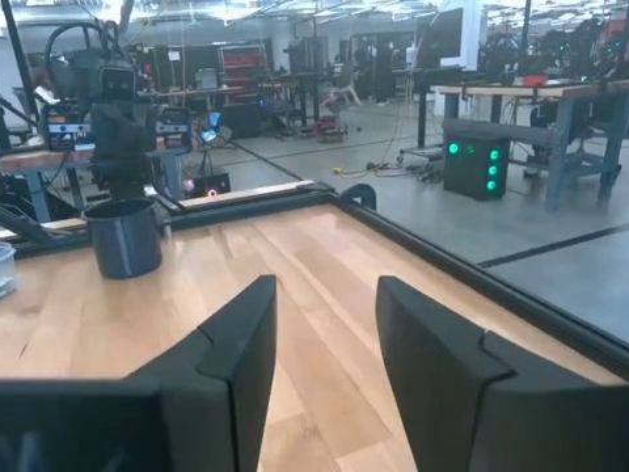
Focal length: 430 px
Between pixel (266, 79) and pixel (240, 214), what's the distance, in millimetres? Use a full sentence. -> The segment joining pixel (266, 79) and pixel (240, 214) has a length of 4631 mm.
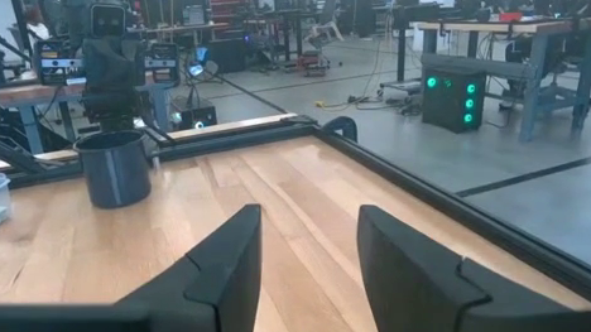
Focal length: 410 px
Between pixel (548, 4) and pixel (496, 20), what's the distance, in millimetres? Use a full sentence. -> The segment joining pixel (548, 4) and pixel (496, 20) has a length of 718 mm.
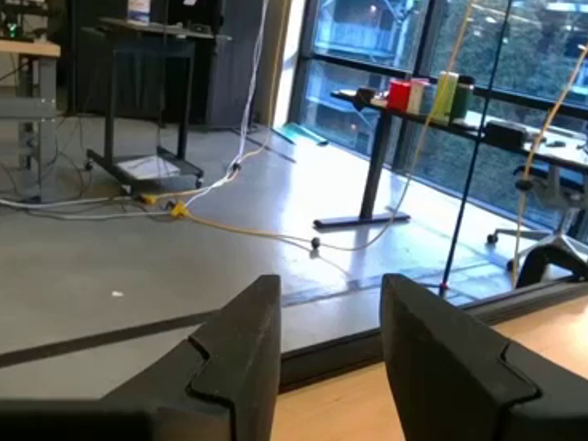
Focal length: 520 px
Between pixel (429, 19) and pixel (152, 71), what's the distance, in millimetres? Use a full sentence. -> The segment joining pixel (429, 19) and pixel (152, 71) has a length of 2084 mm.
